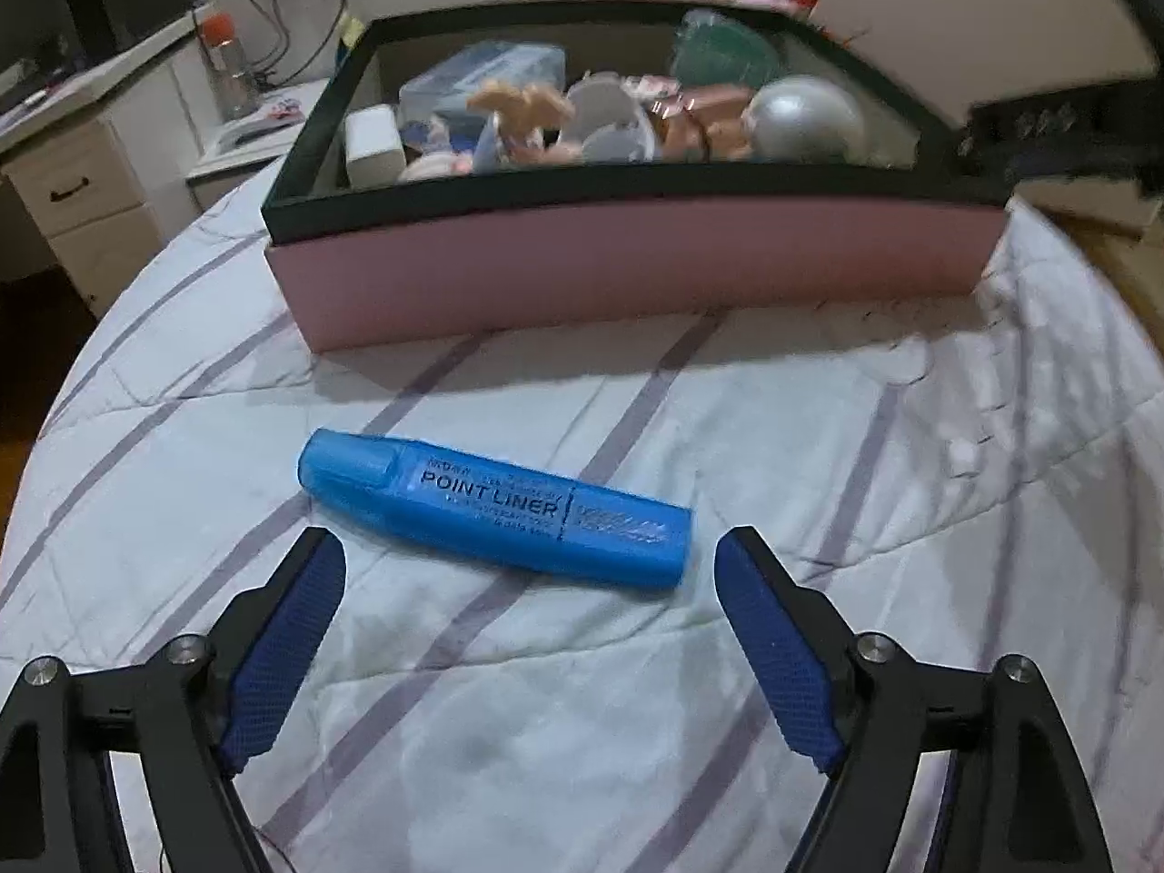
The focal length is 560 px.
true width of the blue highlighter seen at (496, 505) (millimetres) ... 25
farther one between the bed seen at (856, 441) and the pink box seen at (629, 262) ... pink box
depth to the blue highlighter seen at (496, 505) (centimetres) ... 12.9
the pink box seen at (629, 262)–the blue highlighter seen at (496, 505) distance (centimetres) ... 8.8
